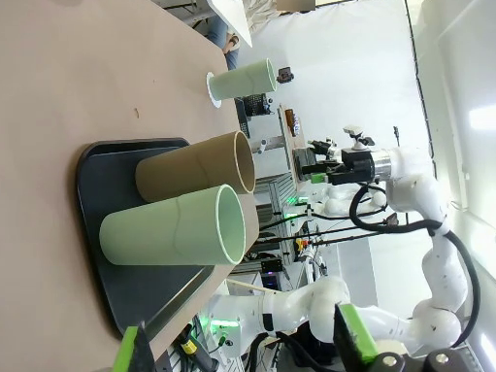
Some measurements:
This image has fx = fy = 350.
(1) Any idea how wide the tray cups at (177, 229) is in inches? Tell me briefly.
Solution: Close to 2.9 inches.
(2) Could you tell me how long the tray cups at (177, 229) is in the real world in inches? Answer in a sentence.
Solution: I'd say 6.7 inches.
